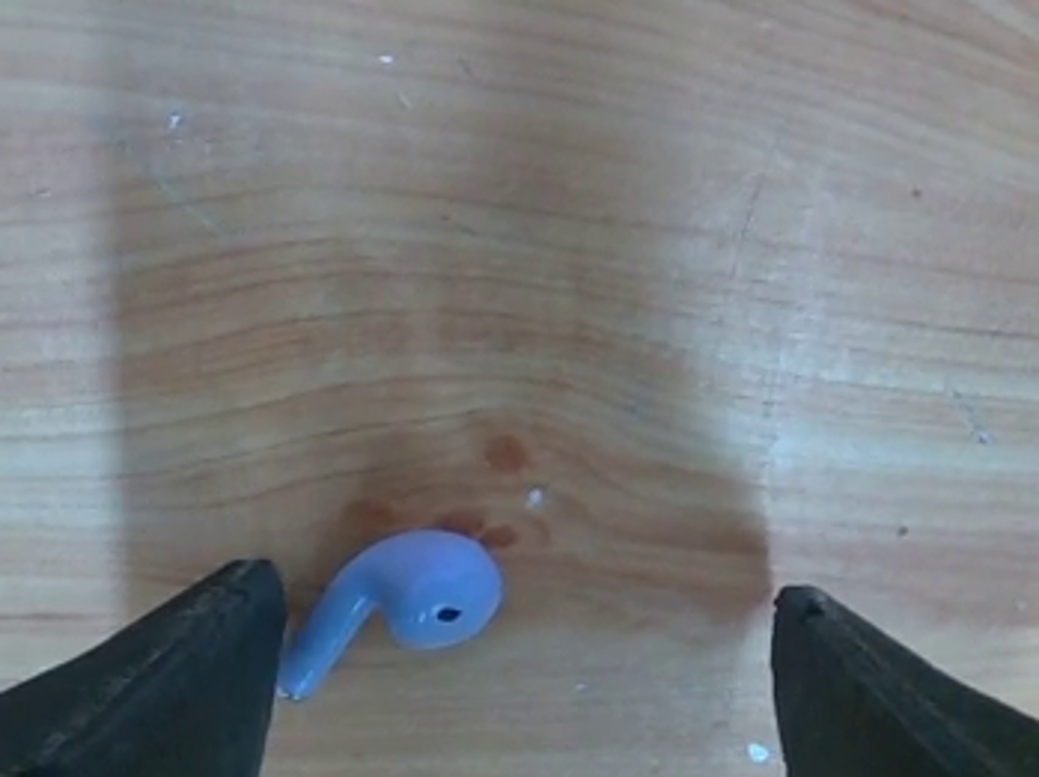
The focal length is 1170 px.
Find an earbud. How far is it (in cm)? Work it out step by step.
Pixel: (433, 584)
Edge pixels: (298, 635), (497, 564)
Size in pixels = √((497 − 298)² + (635 − 564)²) = 211 px
Real size ≈ 2.8 cm
Depth = focal length × real size ÷ size in pixels = 1170 × 2.8 ÷ 211 = 15.5 cm
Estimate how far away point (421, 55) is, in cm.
13.4
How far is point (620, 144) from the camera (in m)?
0.14
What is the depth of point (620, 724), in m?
0.16
